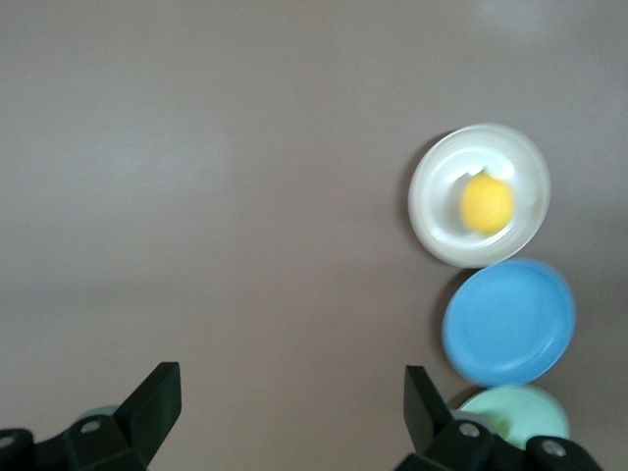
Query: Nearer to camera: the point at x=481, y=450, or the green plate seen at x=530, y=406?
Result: the point at x=481, y=450
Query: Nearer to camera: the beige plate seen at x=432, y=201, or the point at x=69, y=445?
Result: the point at x=69, y=445
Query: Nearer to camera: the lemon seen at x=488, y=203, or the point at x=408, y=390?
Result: the point at x=408, y=390
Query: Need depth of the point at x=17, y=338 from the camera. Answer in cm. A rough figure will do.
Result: about 55 cm
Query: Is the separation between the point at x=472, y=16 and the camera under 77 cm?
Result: yes
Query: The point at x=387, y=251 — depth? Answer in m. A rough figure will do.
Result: about 0.56 m
